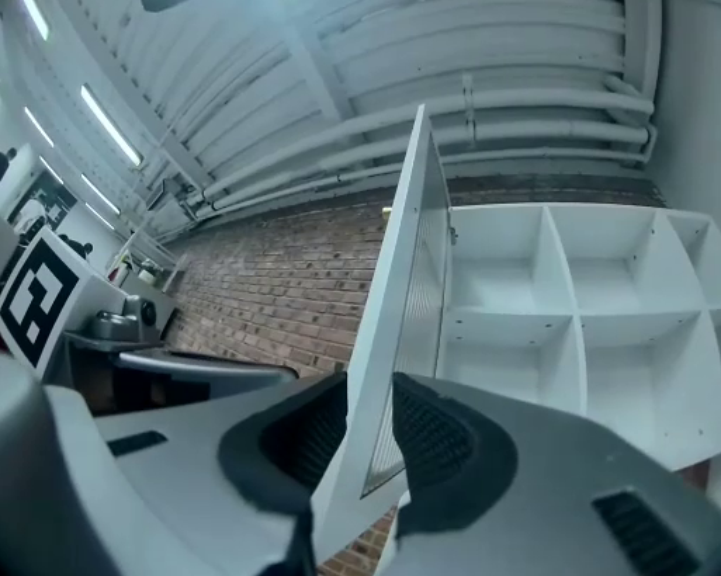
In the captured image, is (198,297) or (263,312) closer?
(263,312)

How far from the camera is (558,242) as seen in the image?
1.215ft

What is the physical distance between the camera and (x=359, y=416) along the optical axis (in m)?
0.123

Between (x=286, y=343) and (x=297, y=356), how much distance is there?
9.5 centimetres

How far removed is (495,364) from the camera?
19.58 inches

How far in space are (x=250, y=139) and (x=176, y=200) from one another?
1514 millimetres

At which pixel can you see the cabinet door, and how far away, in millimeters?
(392, 337), 162 millimeters

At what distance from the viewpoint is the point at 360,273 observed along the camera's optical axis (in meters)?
0.951

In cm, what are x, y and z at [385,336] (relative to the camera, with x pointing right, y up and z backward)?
(1.8, -3.6, -15.3)

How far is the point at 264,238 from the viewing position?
1.492m

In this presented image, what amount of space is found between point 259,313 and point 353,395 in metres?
1.097

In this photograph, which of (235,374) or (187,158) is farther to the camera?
(187,158)

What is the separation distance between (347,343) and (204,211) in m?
2.249

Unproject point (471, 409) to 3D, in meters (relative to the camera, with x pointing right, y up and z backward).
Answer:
(0.041, -0.046, -0.069)

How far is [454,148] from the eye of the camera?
880mm

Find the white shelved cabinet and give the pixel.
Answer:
(579, 322)

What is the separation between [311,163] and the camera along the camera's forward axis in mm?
1305

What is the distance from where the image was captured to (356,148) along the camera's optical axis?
104.5cm

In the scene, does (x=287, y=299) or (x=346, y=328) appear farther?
(x=287, y=299)
